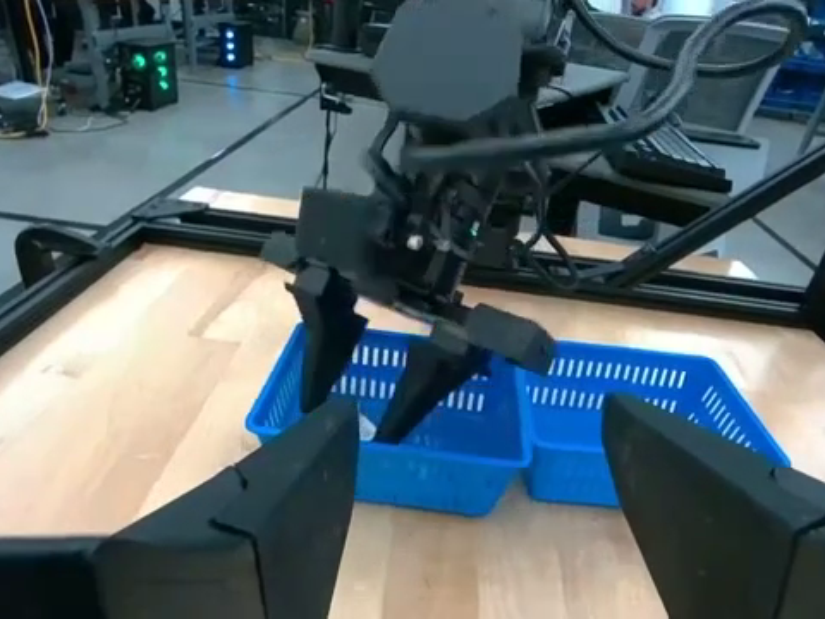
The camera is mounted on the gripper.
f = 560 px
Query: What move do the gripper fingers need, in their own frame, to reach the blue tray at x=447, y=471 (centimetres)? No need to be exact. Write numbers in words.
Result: Zero centimetres left, twelve centimetres down and fifteen centimetres forward.
